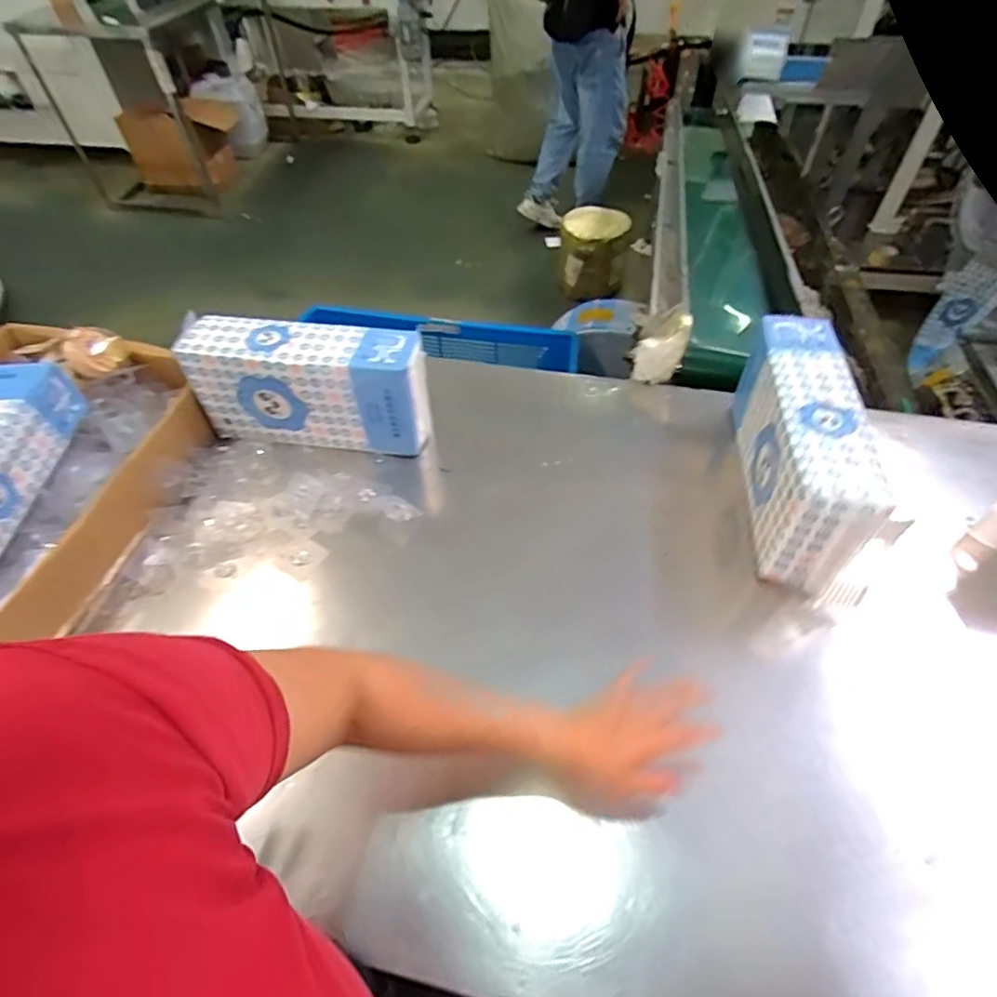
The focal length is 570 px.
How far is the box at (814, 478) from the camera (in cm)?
71.5
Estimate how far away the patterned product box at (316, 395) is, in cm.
81.1
